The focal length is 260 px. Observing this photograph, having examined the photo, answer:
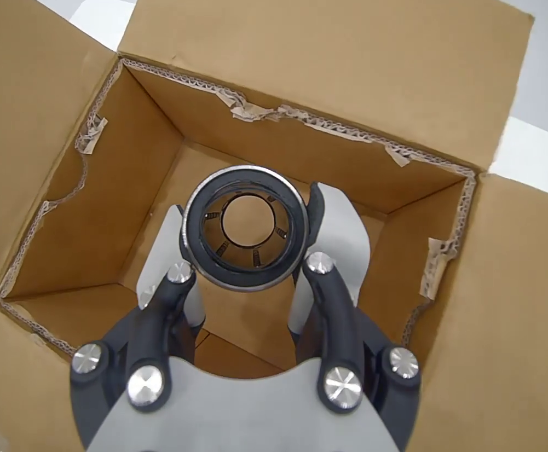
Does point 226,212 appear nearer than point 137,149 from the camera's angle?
Yes

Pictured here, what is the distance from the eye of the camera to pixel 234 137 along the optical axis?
0.267 metres

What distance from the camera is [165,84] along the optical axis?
0.697 ft

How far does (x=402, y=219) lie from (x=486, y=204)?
0.317 ft

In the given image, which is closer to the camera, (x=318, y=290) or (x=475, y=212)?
(x=318, y=290)

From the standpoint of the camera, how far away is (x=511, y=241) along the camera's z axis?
0.170 meters

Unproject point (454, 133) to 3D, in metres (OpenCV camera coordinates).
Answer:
(0.123, -0.062, 0.174)

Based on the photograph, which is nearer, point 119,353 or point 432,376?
point 119,353

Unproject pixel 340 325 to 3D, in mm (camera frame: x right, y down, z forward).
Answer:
(17, 27, 72)

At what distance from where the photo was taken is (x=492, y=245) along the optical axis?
0.173 meters

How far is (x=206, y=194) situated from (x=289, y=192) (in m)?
0.032

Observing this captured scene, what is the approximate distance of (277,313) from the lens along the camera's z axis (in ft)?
1.045

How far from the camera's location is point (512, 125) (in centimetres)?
34.2

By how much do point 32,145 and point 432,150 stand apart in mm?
288

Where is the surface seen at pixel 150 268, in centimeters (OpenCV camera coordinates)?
(-4.6, 1.6, 9.4)

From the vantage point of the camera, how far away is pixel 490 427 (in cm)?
15.7

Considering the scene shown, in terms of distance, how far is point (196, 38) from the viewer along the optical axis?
19.3 cm

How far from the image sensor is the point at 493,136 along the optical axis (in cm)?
17.1

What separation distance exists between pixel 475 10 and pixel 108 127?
310mm

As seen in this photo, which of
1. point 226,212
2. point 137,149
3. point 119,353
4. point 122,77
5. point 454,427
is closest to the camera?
point 119,353

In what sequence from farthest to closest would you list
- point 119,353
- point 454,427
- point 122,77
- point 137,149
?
point 137,149, point 122,77, point 454,427, point 119,353

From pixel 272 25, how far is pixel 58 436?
0.337 m

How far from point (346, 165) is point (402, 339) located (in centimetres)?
14.2
